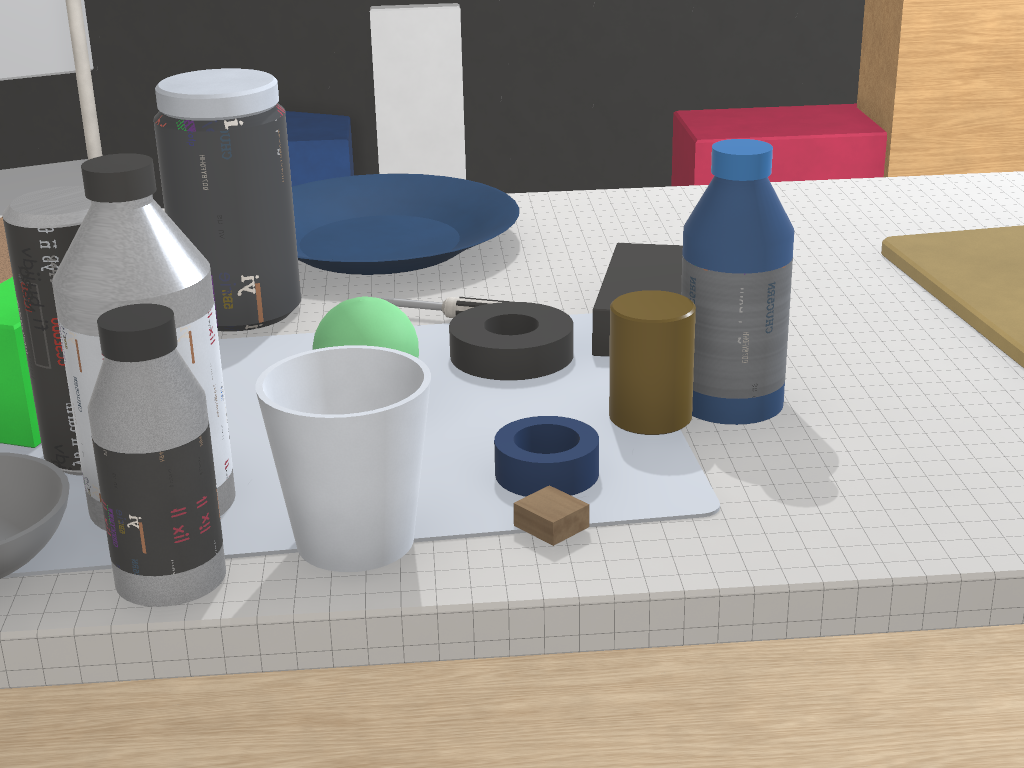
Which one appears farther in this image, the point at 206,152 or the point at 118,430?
the point at 206,152

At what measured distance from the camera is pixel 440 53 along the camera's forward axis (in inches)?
125.45

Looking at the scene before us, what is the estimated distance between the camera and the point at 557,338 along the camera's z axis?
82.1 centimetres

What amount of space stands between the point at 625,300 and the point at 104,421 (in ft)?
0.923

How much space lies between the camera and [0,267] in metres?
0.923

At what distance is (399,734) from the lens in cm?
197.6

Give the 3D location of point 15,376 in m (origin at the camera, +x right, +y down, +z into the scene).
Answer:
(-0.248, -0.004, 0.735)

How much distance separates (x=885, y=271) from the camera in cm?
96.7

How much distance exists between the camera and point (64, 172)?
282.0 centimetres

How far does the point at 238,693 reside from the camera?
2067 millimetres

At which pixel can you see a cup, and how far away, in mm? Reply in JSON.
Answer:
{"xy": [348, 456], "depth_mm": 605}

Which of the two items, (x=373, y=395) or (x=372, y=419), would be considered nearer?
(x=372, y=419)

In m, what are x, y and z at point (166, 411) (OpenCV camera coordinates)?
(-0.137, 0.011, 0.584)

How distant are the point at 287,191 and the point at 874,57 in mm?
1731

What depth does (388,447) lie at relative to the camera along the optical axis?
610 millimetres

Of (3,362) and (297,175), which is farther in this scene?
(297,175)

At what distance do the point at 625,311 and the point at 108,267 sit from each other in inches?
10.03

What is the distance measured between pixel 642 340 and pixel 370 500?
0.181 metres

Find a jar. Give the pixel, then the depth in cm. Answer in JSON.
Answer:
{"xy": [232, 188], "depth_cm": 85.3}
